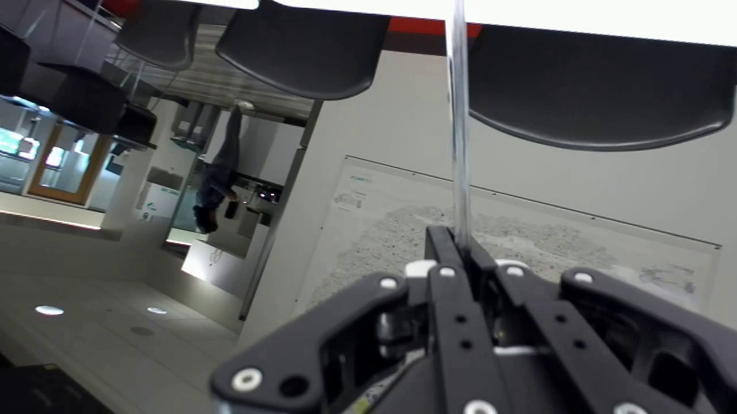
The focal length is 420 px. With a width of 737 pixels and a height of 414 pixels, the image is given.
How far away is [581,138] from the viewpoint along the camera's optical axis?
0.767 meters

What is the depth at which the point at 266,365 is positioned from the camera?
0.089 metres

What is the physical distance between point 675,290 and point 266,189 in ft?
11.875

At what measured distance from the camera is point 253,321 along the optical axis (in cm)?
219.2

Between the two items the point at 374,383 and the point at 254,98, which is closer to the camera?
the point at 374,383

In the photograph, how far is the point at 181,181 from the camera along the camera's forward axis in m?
5.081

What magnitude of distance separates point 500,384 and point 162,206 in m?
5.525

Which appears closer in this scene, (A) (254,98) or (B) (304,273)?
(B) (304,273)

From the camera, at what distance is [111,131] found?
120.14 inches

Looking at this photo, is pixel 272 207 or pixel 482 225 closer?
pixel 482 225

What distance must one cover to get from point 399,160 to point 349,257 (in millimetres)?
527

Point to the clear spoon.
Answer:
(460, 161)

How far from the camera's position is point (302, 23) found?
3.285 feet

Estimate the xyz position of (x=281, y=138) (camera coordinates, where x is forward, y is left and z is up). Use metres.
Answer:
(4.371, 0.940, 0.728)

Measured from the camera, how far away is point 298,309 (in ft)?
6.896

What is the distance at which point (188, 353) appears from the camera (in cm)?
341.8

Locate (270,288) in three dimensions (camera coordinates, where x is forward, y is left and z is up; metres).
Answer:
(2.195, 0.529, -0.416)

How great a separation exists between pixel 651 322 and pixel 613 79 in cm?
75.7
